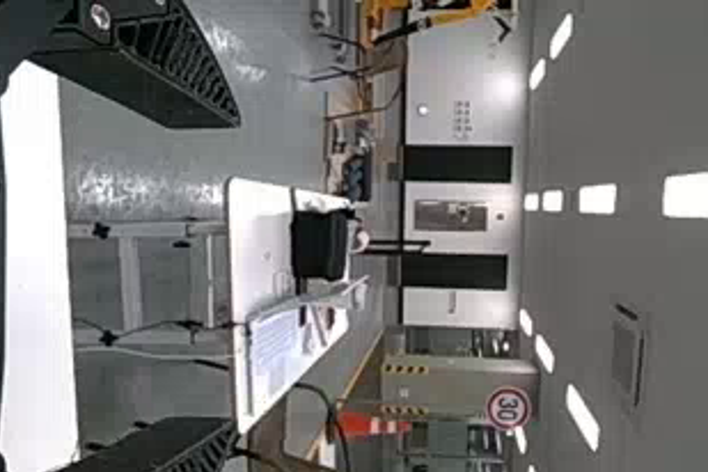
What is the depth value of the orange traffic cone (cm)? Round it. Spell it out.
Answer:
four hundred ninety centimetres
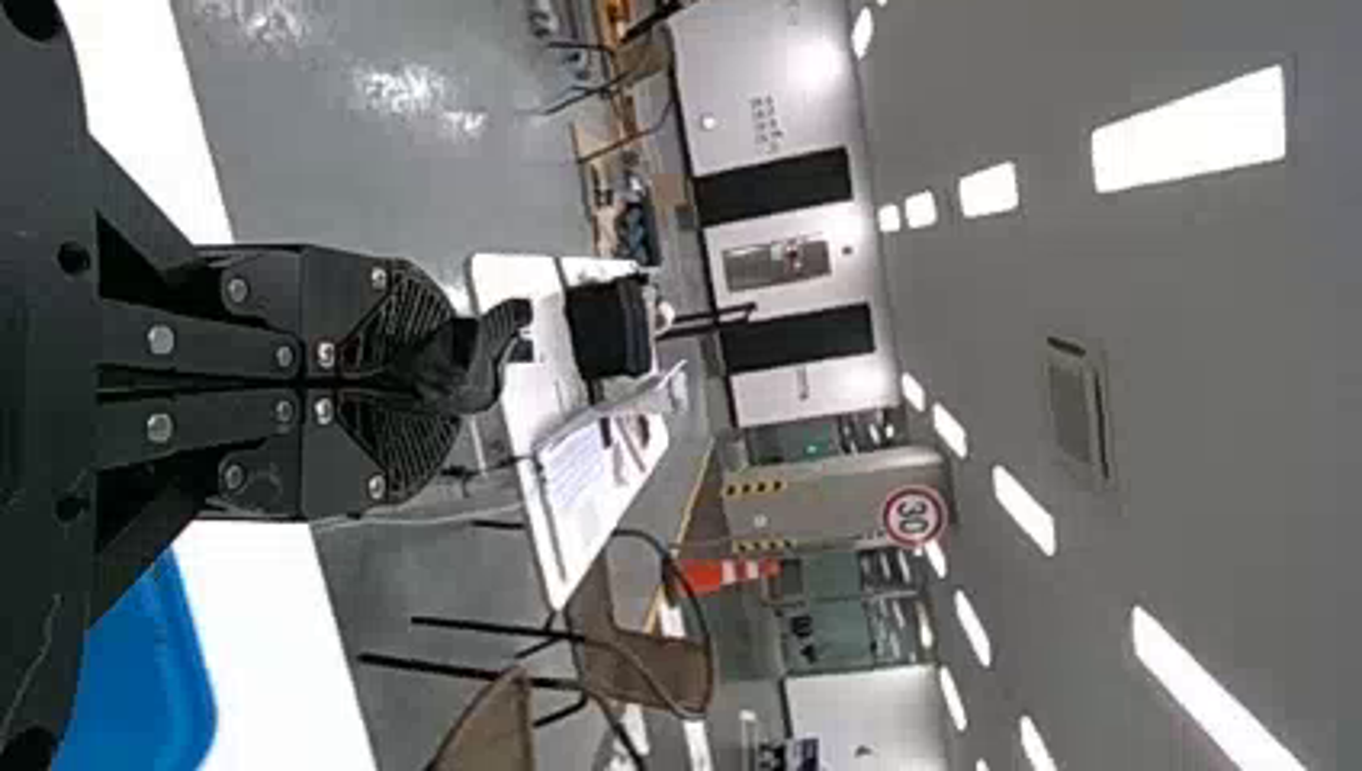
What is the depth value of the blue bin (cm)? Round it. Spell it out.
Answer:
thirty-four centimetres
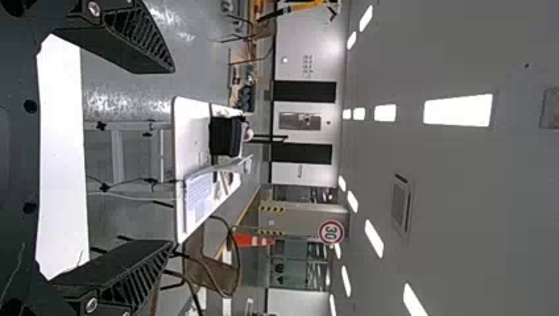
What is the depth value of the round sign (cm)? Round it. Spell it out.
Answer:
five hundred twenty-one centimetres
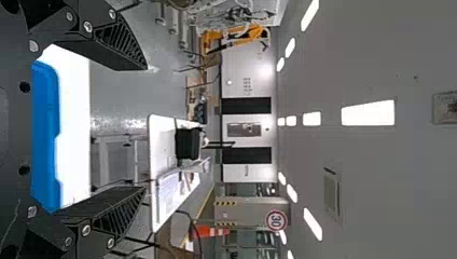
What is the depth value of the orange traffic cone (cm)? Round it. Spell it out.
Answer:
four hundred seventy-two centimetres
